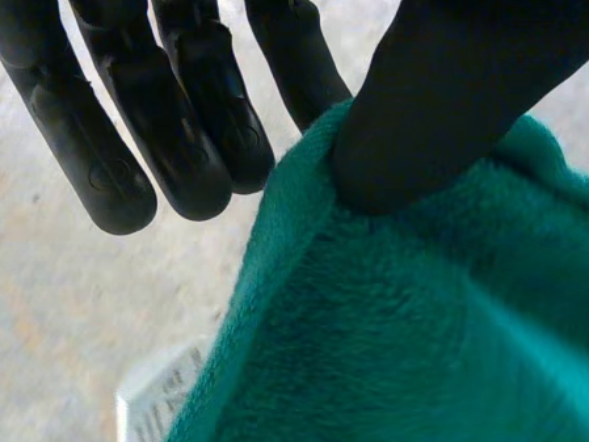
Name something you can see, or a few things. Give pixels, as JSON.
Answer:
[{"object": "white label", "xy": [160, 411]}]

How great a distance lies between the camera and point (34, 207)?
627 millimetres

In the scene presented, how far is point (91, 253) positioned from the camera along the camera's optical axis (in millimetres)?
625

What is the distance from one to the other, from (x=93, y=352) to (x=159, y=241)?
0.505ft

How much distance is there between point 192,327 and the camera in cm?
62.4

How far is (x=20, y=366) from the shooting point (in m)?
0.575

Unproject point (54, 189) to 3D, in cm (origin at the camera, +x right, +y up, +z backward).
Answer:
(-30.7, 4.0, -63.8)

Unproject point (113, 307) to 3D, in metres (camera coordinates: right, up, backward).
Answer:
(-0.221, -0.106, -0.613)

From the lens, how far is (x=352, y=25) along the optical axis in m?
0.695

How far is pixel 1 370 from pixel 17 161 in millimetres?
260

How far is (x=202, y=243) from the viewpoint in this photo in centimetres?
65.5

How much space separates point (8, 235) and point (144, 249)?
168mm

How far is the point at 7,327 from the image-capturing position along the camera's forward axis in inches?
22.97

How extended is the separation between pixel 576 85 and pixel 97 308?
0.779m

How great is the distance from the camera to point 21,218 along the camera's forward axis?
621 mm
